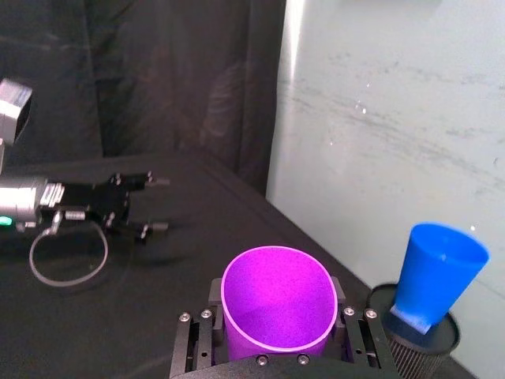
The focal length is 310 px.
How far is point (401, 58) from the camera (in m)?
0.646
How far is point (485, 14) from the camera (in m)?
0.508
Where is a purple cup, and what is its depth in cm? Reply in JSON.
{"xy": [278, 292], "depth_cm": 16.7}
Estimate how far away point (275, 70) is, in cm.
92.2
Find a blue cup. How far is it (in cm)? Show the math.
Location: (451, 250)
Edge pixels: (398, 317), (459, 231)
Size in pixels = √((459 − 398)² + (317 − 231)²) = 105 px
True size ≈ 10.1 cm
Distance = focal length × true size ÷ size in pixels = 310 × 10.1 ÷ 105 = 29.8 cm
